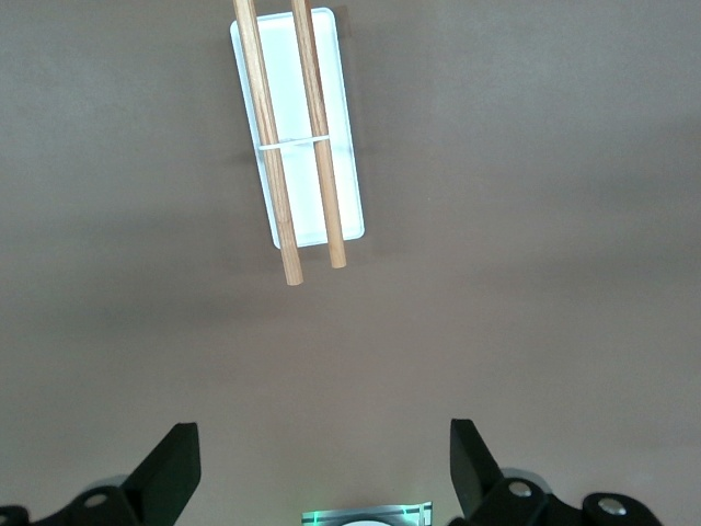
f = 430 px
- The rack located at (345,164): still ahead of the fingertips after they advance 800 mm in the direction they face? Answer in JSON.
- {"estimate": false}
